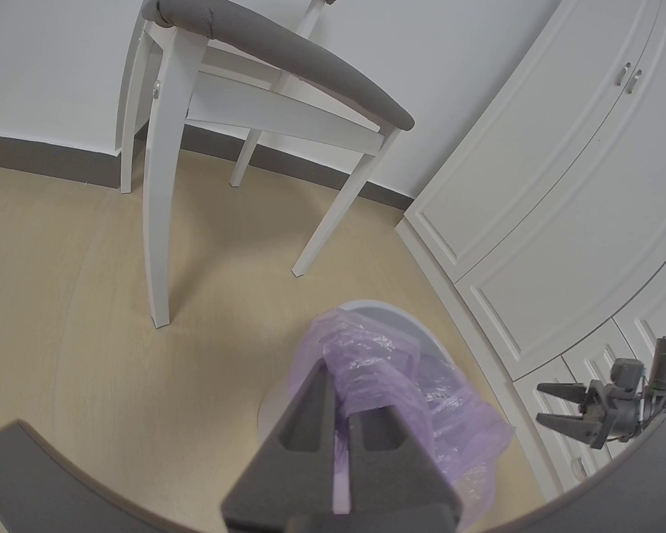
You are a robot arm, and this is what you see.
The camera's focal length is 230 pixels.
Prompt: Not the pixel distance, the real one: how far is the point at <441, 135> from the point at <275, 325>? Report lengths in meters. A rough figure will do.
Response: 1.12

Prompt: Roughly how far is the point at <503, 90> from the point at <439, 82> in the actual scene? Report lengths in meters. A rough figure will do.
Response: 0.27

Prompt: In this picture, how far from the camera is the point at <209, 256>? Report lengths in meters. A rough figure will do.
Response: 0.49

Prompt: Tell me the distance from the viewpoint to the point at <219, 352>. Report lengths in meters. A rough figure will do.
Response: 0.38

